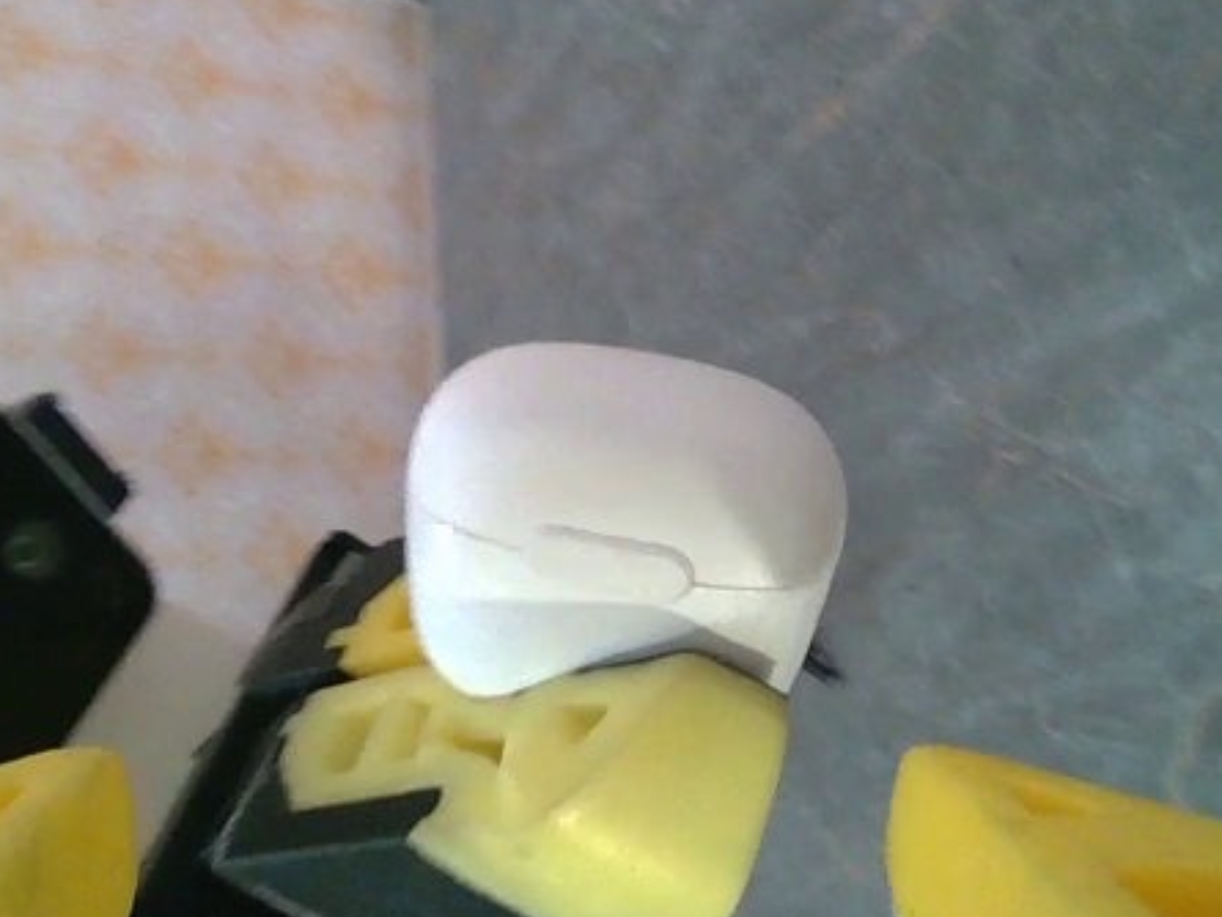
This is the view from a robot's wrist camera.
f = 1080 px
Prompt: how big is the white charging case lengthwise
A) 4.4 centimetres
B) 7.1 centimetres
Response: A) 4.4 centimetres

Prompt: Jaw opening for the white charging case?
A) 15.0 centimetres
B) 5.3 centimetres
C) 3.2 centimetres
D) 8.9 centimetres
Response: C) 3.2 centimetres

